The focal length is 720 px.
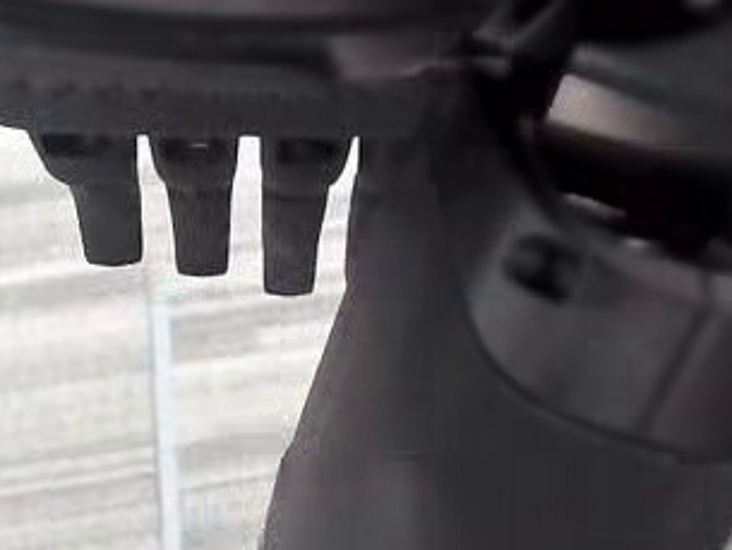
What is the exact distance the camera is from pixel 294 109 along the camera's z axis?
7.2 centimetres

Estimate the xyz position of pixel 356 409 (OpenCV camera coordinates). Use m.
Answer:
(-0.001, 0.015, 0.079)

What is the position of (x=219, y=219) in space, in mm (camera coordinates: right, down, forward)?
(-26, -10, 128)

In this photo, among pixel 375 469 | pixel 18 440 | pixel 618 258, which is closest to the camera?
pixel 618 258

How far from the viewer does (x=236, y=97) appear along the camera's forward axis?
6.9 centimetres

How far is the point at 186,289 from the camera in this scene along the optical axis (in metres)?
0.73

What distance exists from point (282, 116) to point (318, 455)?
0.133 ft

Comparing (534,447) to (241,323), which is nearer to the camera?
(534,447)

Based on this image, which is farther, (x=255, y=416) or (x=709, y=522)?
(x=255, y=416)

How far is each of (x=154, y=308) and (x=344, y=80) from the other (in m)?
0.69

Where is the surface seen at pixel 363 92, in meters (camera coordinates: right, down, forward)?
(0.000, -0.017, 0.069)

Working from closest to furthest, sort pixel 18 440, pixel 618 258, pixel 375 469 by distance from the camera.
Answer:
pixel 618 258 → pixel 375 469 → pixel 18 440

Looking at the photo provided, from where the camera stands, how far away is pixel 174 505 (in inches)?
24.40

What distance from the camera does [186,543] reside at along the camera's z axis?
23.80 inches

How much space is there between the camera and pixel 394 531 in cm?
7.8

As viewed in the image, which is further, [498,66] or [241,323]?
[241,323]

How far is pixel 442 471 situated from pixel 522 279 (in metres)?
0.02

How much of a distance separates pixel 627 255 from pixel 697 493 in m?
0.03

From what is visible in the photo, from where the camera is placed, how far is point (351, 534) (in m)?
0.08

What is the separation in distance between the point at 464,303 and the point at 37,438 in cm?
67.0

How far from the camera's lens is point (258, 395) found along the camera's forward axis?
2.224 feet

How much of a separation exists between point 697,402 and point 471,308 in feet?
0.06

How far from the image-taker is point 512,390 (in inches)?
2.54
